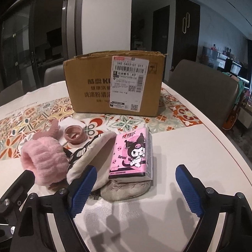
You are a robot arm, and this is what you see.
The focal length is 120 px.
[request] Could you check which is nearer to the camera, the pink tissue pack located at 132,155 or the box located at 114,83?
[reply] The pink tissue pack
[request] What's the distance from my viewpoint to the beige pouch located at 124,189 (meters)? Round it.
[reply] 0.14m
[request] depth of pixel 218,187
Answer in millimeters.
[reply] 135mm
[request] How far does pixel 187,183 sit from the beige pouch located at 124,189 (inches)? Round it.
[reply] 4in
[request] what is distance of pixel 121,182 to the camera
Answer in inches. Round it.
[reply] 6in
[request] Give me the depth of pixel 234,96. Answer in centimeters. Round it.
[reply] 25cm
